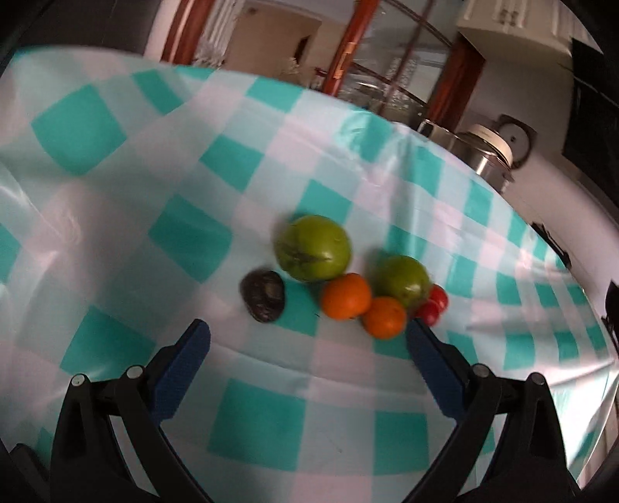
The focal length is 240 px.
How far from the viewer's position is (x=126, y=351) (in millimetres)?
114

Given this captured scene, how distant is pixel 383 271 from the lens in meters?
0.24

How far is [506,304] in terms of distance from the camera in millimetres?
277

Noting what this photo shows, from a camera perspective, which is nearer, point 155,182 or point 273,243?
point 155,182

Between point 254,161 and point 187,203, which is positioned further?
point 254,161

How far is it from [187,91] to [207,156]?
10.6cm

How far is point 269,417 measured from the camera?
0.13m

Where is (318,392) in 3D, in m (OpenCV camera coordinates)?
(0.008, 0.105, 0.158)

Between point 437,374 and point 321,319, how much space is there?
14.8cm

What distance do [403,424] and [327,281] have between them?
0.15 metres

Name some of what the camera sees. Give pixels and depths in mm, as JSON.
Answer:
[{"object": "checked cloth", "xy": [173, 235], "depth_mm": 134}]

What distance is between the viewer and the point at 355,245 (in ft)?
0.88

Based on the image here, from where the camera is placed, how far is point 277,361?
16.7 centimetres

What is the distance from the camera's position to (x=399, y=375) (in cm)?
19.0

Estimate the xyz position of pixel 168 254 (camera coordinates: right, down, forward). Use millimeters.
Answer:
(-86, 1, 128)

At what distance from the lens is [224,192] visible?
0.21 metres

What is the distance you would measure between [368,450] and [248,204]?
0.798 feet

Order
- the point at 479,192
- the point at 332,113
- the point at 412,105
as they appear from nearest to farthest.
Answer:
the point at 332,113, the point at 479,192, the point at 412,105
